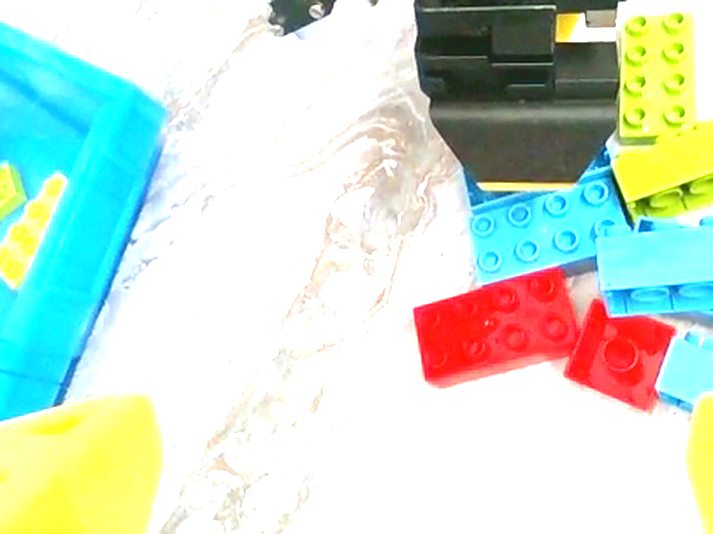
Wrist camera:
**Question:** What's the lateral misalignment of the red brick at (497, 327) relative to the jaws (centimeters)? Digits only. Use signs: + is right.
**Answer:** 3.1

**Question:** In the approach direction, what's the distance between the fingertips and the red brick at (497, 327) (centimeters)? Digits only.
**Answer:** 15.3

